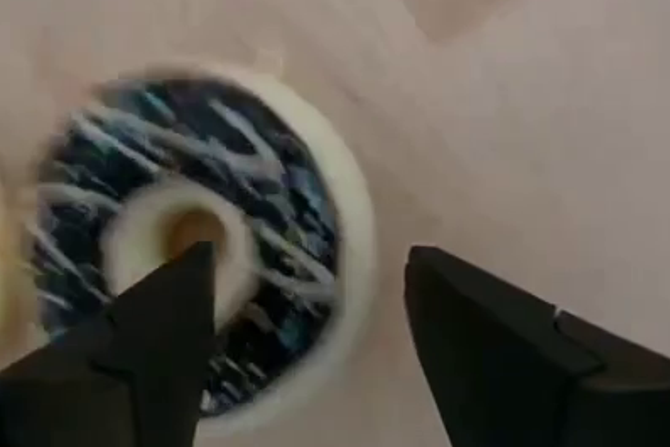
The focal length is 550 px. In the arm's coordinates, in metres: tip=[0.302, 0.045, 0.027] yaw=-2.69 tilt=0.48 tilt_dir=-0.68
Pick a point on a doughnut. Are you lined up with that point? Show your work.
Doughnut: pixel (194, 157)
Spot straight below the gripper: (309, 261)
Offset right in the image ≈ -0.024 m
Offset up in the image ≈ 0.022 m
Image right, in the arm's axes = (cos(yaw), sin(yaw)) = (cos(-2.69), sin(-2.69)) = (-0.900, -0.436)
Image up, in the arm's axes = (-sin(yaw), cos(yaw)) = (0.436, -0.900)
Move = offset right × image right + offset up × image up = -0.024 × (-0.900, -0.436) + 0.022 × (0.436, -0.900) = (0.031, -0.009) m
Goal = tip + move = (0.302, 0.045) + (0.031, -0.009) = (0.333, 0.036) m
Distance to move = √(0.031² + (-0.009)²) = 0.032 m
Lined up (within 0.02 m)? 0.032 ≥ 0.02, so no
